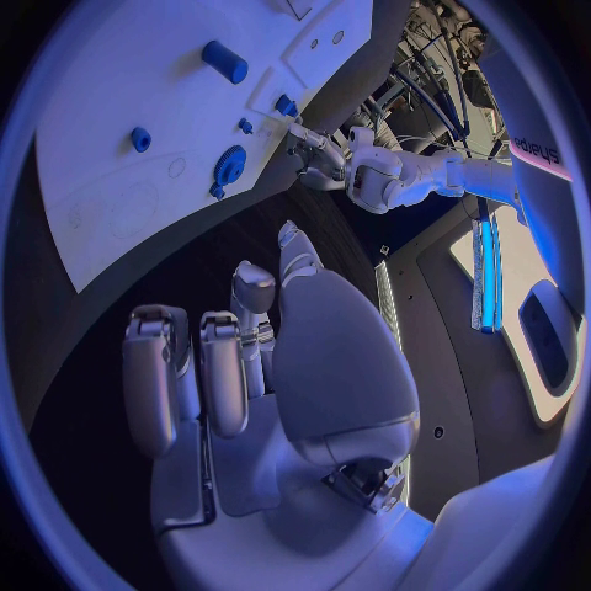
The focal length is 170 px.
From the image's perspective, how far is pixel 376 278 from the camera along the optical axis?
2719mm

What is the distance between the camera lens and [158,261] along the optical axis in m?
0.248

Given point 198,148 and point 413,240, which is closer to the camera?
point 198,148

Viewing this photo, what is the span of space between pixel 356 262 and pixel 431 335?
1.245m

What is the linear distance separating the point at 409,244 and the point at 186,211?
3271 millimetres

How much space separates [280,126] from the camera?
0.252 meters

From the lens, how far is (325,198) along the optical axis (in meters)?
2.033

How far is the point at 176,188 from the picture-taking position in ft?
0.546

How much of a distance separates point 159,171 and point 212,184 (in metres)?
0.116

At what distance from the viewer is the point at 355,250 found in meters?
2.285

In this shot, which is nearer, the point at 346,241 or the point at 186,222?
the point at 186,222

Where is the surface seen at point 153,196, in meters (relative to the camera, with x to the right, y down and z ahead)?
(-0.156, -0.090, 0.137)

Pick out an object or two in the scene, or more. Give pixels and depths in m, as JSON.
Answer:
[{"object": "gear", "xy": [228, 164], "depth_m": 0.209}]

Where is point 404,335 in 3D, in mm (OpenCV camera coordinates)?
(1446, 416, 1797)

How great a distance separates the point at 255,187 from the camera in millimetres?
434

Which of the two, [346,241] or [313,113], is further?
[346,241]

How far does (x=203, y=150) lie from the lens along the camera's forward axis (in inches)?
6.27

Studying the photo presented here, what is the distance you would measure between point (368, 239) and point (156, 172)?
305.0cm
